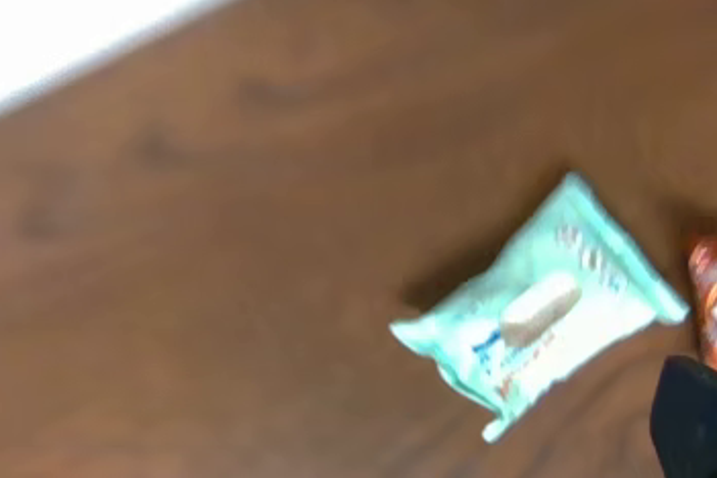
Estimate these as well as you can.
Operator: Align with the packet at x=570, y=291: left or right?
Robot: The answer is right.
Operator: remaining fingertip advance to the packet at x=570, y=291?
Robot: About 0.205 m.
